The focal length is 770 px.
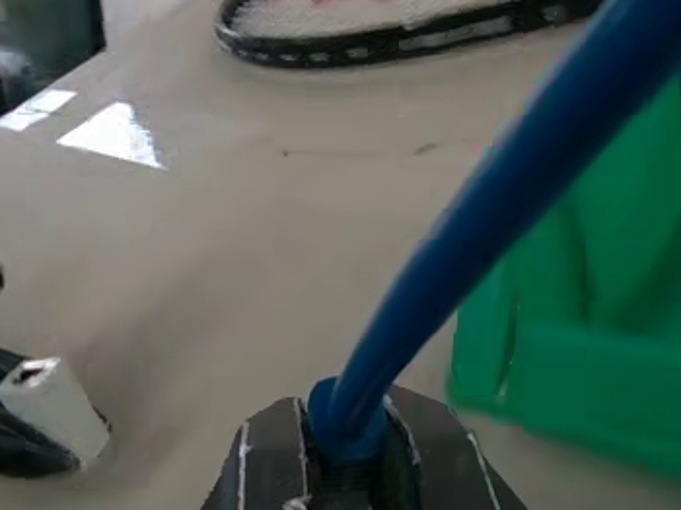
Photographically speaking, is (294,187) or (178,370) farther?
(294,187)

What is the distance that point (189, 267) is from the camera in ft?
1.158

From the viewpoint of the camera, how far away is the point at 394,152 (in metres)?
0.380

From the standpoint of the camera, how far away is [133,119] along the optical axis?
552 millimetres

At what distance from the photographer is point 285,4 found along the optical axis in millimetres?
614

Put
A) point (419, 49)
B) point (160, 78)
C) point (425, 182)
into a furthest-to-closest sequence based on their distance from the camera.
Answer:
point (160, 78) > point (419, 49) > point (425, 182)

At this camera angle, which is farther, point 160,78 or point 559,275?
point 160,78

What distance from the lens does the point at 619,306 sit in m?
0.222

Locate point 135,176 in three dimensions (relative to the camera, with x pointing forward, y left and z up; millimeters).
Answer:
(465, 125, 48)

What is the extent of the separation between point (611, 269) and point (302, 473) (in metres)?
0.167

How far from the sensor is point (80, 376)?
1.010ft

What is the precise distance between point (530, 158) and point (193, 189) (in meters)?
0.376

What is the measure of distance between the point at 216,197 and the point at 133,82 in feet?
0.861

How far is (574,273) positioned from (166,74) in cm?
47.3

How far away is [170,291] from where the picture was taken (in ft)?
1.119

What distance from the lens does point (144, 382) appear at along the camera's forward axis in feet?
0.954

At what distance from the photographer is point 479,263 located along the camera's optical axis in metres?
0.062

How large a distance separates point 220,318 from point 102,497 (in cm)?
9.0

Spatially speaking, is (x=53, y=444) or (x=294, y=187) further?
(x=294, y=187)

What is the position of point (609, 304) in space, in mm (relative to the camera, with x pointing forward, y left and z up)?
(220, -74, -14)

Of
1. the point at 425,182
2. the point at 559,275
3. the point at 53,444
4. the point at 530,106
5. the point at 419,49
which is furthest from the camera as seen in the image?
the point at 419,49

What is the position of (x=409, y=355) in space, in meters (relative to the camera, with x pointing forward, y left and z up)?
(0.070, -0.006, -0.009)

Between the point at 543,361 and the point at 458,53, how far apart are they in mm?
302
